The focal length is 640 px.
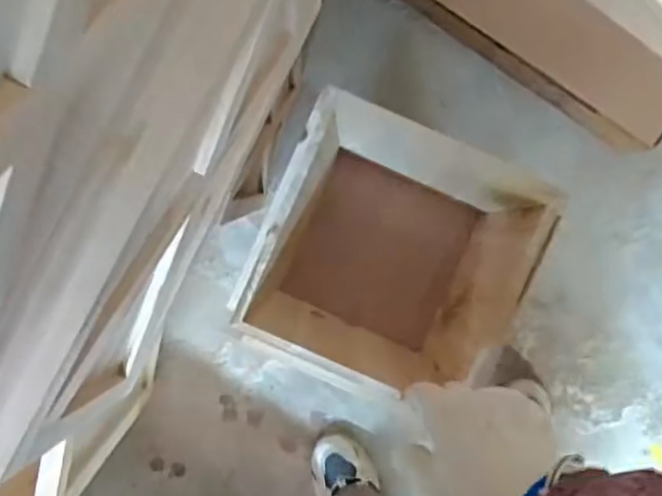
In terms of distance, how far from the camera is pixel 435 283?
76.8 centimetres

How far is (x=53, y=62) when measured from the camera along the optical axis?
9.05 inches

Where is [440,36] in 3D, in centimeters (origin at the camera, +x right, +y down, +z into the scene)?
(16.1, -30.9, 93.6)

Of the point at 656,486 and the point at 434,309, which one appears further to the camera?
the point at 434,309

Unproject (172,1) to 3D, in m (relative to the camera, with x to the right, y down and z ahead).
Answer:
(-0.076, -0.118, 0.306)

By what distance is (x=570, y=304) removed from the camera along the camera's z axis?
938 millimetres

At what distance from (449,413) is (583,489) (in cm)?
10.1

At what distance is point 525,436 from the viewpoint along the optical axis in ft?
1.282

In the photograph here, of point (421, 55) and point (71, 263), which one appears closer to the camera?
point (71, 263)

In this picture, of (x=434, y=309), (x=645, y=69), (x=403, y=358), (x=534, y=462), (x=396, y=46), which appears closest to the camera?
(x=534, y=462)

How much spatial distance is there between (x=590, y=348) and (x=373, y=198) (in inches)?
17.34

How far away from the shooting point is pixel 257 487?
3.171 ft

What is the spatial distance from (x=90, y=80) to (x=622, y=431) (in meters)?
0.933

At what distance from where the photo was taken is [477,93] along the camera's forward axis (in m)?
0.962

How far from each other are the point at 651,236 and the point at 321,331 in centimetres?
54.1

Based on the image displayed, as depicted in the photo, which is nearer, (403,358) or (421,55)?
(403,358)

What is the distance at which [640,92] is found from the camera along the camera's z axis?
86.5cm

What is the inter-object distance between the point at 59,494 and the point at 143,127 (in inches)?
16.30

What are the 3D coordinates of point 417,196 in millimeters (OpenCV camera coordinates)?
(100, -59, 736)

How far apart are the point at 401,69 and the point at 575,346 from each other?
0.487 metres

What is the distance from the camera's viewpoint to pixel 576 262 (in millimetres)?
923

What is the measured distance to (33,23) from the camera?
21.2cm

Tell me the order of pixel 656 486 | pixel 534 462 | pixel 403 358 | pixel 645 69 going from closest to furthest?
pixel 656 486 → pixel 534 462 → pixel 403 358 → pixel 645 69
